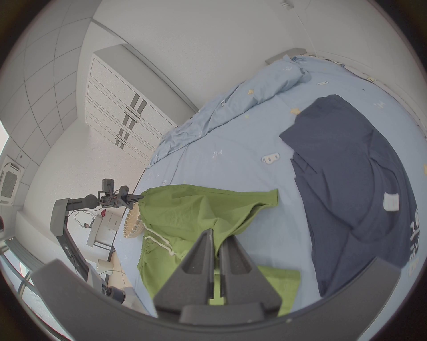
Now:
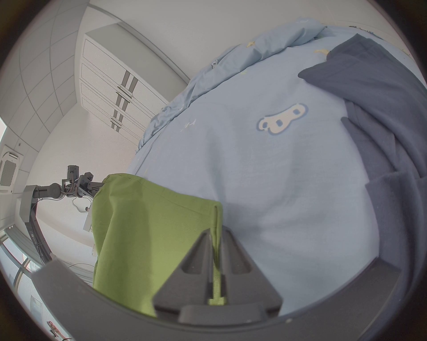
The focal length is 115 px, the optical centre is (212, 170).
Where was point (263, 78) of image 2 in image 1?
[261, 128]
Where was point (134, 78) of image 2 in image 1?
[143, 101]
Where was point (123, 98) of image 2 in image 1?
[130, 118]
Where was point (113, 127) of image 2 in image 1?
[117, 144]
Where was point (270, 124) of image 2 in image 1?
[266, 159]
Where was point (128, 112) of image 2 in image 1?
[135, 131]
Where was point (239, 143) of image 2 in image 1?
[254, 167]
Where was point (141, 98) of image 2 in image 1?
[149, 119]
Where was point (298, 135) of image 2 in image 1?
[275, 165]
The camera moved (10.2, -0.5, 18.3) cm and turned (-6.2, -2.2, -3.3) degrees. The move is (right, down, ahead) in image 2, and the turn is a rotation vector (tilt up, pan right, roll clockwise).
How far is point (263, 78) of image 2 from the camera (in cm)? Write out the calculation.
Same point in image 1: (261, 128)
Lens distortion: too large to triangulate
Depth by eye ≈ 16.9 cm
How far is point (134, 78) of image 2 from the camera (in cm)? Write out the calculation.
Same point in image 1: (143, 101)
Lens distortion: too large to triangulate
Depth by eye ≈ 84.9 cm
